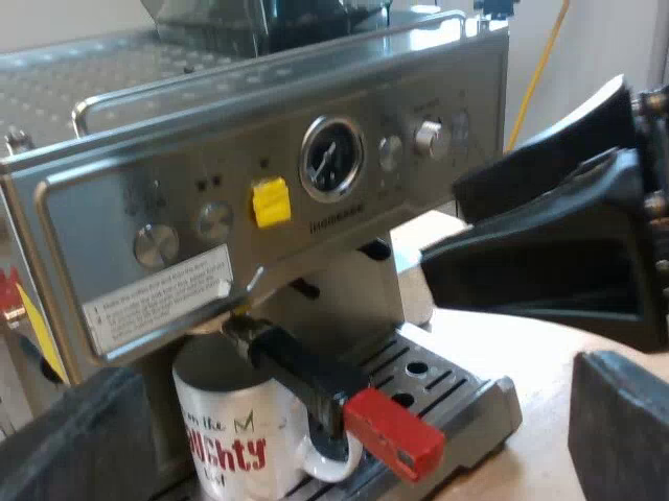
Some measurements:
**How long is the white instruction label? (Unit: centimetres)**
7

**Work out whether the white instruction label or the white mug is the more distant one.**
white mug

